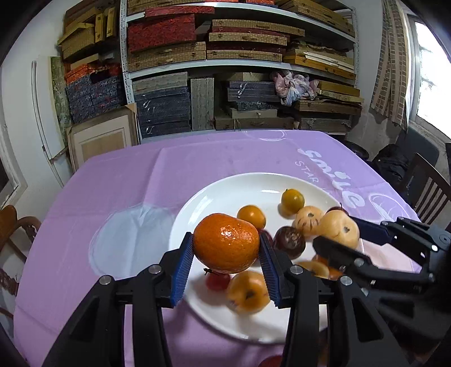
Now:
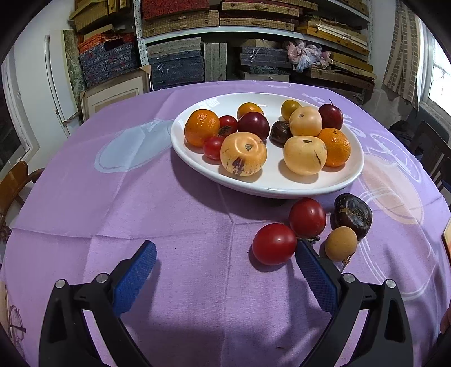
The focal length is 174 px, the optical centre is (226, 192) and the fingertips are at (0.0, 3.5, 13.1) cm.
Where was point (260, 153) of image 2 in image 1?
[265, 296]
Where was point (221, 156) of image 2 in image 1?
[228, 301]
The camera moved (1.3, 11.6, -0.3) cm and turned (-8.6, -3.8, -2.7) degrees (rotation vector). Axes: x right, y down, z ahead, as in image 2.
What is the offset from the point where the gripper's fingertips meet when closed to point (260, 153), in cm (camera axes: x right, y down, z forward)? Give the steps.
Same point in image 1: (265, 296)
Lens distortion: too large to triangulate
Depth ≈ 15.6 cm
Right of the camera = (x - centre x) · depth / focal length = (260 - 226) · 15.6 / 174 = 3.0 cm
Down from the camera = (y - centre y) · depth / focal length = (153 - 192) · 15.6 / 174 = -3.5 cm
From the fingertips = (right, down, depth) - fingertips = (3.0, -3.5, 15.6) - (0.0, 3.5, 13.1) = (3.0, -7.0, 2.5) cm
Would closing now pinch that exact spot? no
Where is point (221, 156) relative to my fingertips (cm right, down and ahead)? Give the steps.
Same point in image 1: (228, 301)
Lens distortion: too large to triangulate
Depth ≈ 16.2 cm
Right of the camera = (x - centre x) · depth / focal length = (221 - 226) · 16.2 / 174 = -0.5 cm
Down from the camera = (y - centre y) · depth / focal length = (156 - 192) · 16.2 / 174 = -3.4 cm
From the fingertips = (right, down, depth) - fingertips = (-0.5, -3.4, 16.2) - (0.0, 3.5, 13.1) = (-0.5, -6.9, 3.1) cm
Would closing now pinch that exact spot? no
